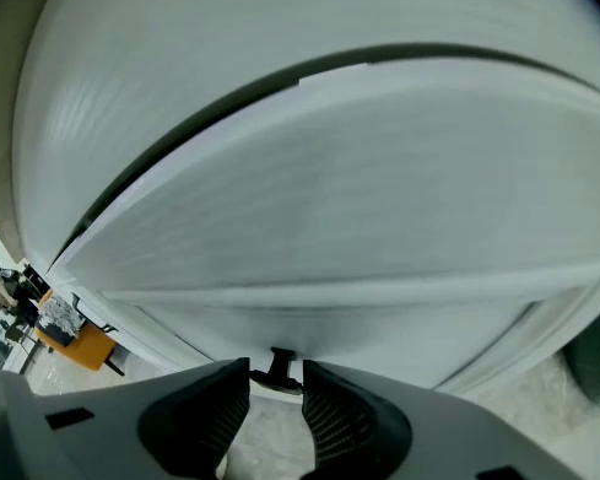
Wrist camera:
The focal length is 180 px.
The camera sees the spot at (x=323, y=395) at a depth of 70 mm.
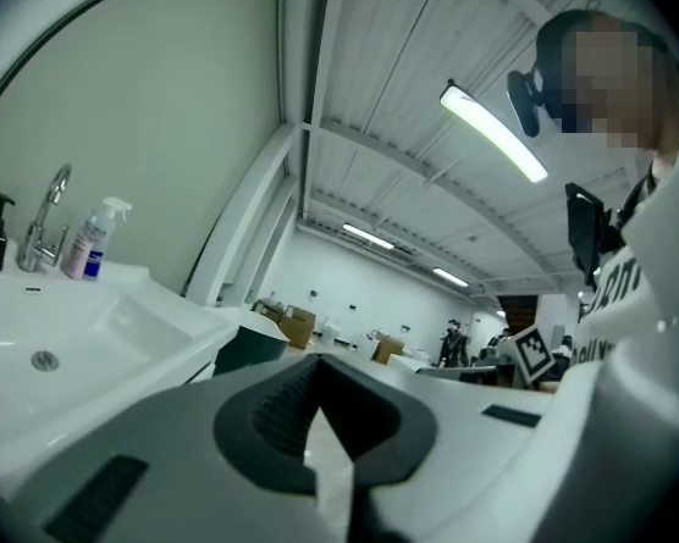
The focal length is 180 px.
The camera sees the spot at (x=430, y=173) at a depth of 2004 mm.
